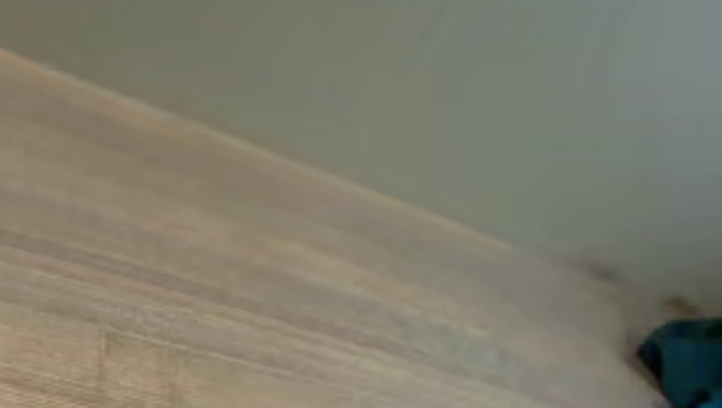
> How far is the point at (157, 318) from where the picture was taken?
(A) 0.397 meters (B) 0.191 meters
A
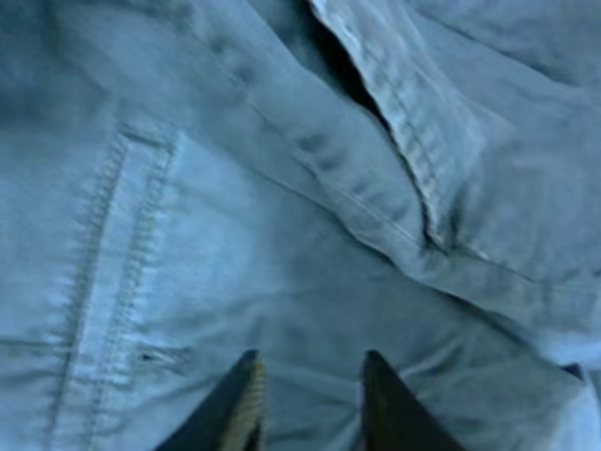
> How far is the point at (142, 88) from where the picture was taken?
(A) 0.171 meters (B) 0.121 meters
B
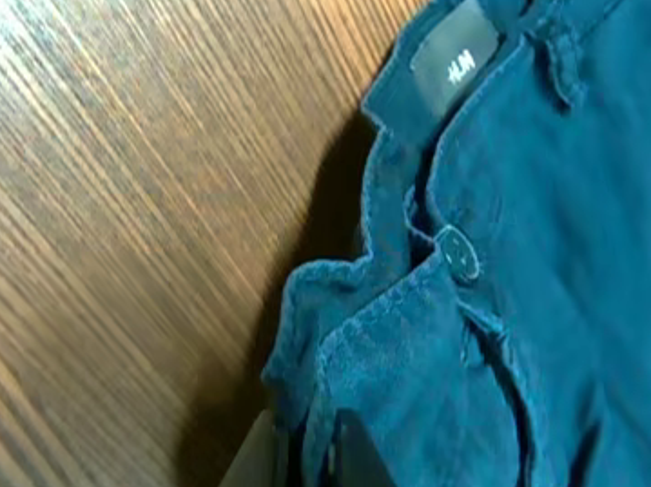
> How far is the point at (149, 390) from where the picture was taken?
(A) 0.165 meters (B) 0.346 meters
A
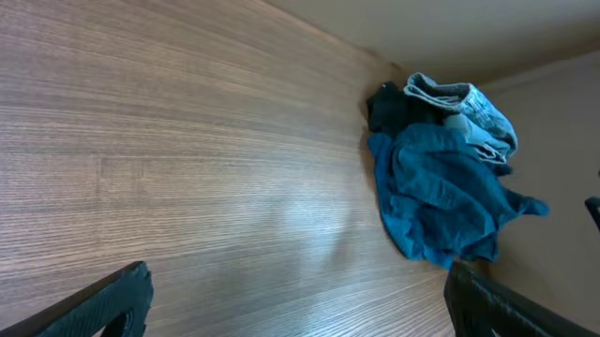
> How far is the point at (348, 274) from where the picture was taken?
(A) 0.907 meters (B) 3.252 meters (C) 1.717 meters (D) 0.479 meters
D
